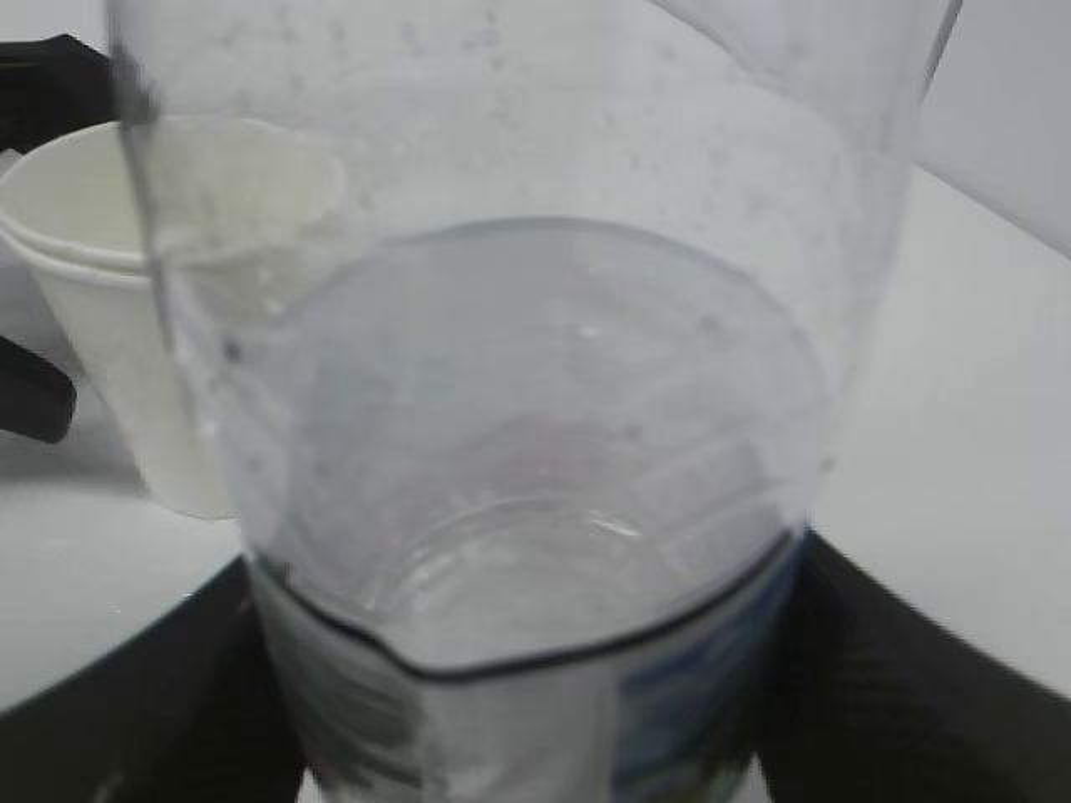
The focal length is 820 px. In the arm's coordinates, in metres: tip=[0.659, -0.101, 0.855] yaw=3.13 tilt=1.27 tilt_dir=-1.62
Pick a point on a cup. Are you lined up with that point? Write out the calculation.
Cup: at (101, 285)
Going straight down, the gripper lands at: (472, 786)
Error right in the image ~ -0.093 m
Error up in the image ~ 0.081 m
Image right, in the arm's axes = (cos(yaw), sin(yaw)) = (cos(3.13), sin(3.13)) = (-1.000, 0.012)
Image up, in the arm's axes = (-sin(yaw), cos(yaw)) = (-0.012, -1.000)
Move = error right * image right + error up * image up = -0.093 * (-1.000, 0.012) + 0.081 * (-0.012, -1.000) = (0.092, -0.082) m
Goal = tip + move = (0.659, -0.101) + (0.092, -0.082) = (0.751, -0.183) m
Distance to move = sqrt(0.092**2 + (-0.082)**2) = 0.123 m
Lined up (within 0.02 m)? 0.123 >= 0.02, so no
